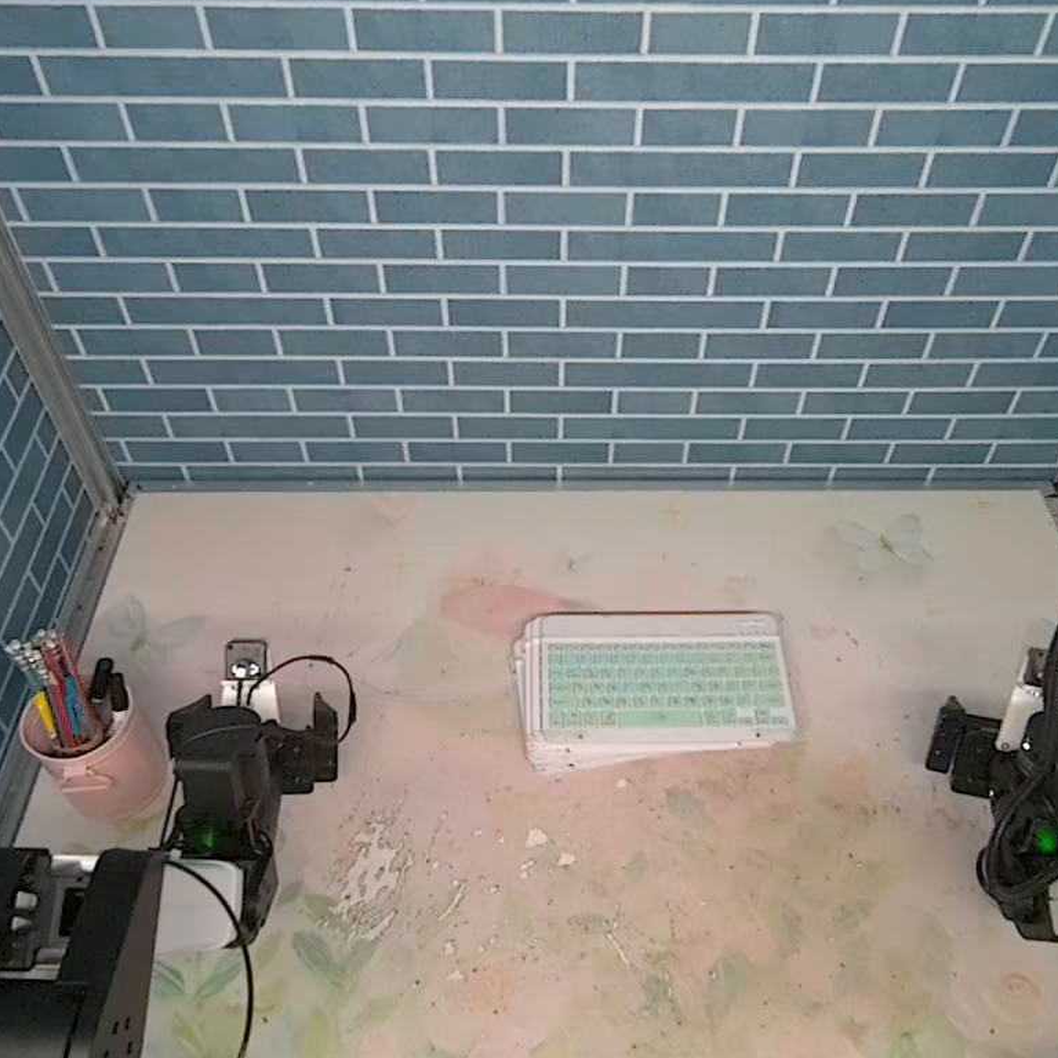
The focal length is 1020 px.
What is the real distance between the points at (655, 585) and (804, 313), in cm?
33.5
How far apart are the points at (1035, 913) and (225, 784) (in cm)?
57.8
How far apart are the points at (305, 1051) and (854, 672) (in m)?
0.65
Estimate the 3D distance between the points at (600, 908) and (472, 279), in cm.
63.2
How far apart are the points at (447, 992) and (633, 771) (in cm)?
26.9
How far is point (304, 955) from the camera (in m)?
0.88
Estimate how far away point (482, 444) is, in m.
1.23
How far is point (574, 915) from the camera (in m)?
0.90
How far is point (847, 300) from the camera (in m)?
1.07
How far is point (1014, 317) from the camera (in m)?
1.09
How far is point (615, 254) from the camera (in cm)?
102.6
